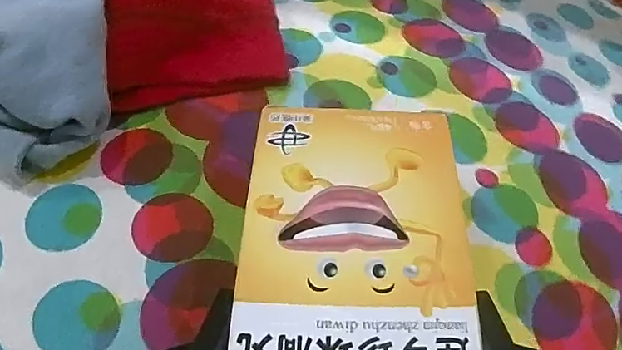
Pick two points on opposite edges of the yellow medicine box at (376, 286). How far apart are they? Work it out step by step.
Real span: about 4.7 cm
Edge pixels: (237, 279), (476, 292)
Apparent span = sqrt((476 - 237)^2 + (292 - 279)^2) = 239 px
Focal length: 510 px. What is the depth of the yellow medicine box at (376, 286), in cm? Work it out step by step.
Distance from the camera = focal length * real span / apparent span = 510 * 4.7 / 239 = 10.0 cm
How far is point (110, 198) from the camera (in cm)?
14.0
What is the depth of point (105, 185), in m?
0.142
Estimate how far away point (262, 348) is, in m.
0.089
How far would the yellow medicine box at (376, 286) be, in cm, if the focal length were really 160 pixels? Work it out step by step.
Distance from the camera = focal length * real span / apparent span = 160 * 4.7 / 239 = 3.1 cm
